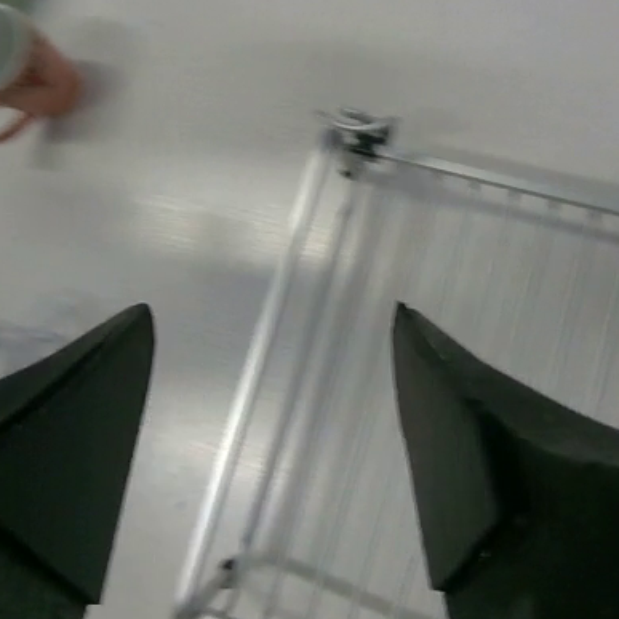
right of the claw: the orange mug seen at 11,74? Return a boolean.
false
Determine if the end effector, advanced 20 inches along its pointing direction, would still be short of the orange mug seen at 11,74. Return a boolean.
false
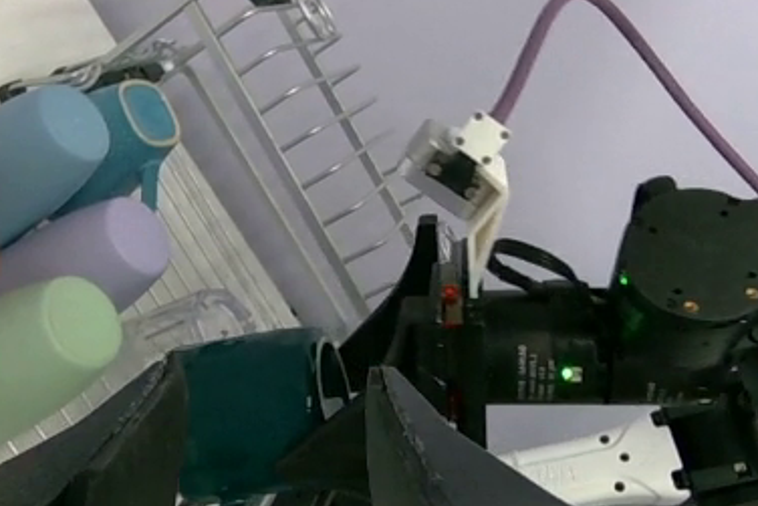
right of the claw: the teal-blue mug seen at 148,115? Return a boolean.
false
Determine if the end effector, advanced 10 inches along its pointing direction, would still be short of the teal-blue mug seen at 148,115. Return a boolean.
true
